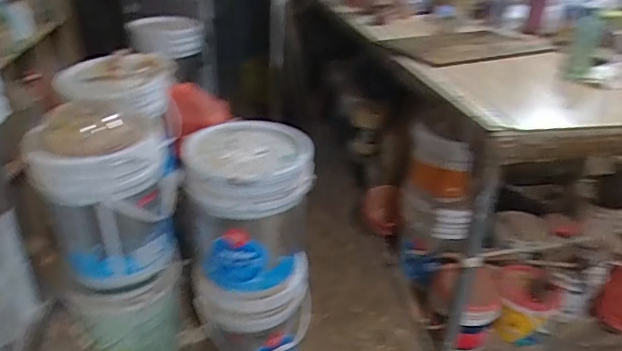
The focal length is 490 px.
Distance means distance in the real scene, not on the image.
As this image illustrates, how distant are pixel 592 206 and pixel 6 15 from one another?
2.462 meters

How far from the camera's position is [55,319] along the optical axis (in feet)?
4.999

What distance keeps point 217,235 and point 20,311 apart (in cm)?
69.3

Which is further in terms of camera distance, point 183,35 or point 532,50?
point 183,35

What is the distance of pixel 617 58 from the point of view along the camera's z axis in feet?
4.755

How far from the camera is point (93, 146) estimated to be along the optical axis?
4.257 feet

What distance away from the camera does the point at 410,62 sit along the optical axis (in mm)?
1626

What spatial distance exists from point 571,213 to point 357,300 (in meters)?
0.953

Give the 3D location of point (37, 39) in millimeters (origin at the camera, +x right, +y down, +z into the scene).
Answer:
(-1140, -566, 2057)

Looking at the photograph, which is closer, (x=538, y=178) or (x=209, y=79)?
(x=538, y=178)

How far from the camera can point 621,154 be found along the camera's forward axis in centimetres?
119.1

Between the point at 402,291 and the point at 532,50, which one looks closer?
the point at 532,50

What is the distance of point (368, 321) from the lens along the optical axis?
1.713 m

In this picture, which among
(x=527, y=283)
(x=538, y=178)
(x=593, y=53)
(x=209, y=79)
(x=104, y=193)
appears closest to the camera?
(x=104, y=193)

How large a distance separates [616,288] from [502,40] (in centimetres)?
95.5

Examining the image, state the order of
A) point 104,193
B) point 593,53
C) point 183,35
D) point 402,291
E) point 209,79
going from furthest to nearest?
point 209,79 > point 183,35 > point 402,291 > point 593,53 > point 104,193

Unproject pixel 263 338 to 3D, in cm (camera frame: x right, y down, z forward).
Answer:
(-13.1, 44.4, 134.5)

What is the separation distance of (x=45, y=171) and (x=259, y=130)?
1.678 feet

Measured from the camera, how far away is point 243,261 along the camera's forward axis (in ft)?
3.944

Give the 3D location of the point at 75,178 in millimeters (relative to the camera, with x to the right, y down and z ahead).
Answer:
(-532, 8, 1112)

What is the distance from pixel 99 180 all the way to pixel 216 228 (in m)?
0.286

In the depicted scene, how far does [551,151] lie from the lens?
1116 mm

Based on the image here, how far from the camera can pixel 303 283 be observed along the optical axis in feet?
4.597
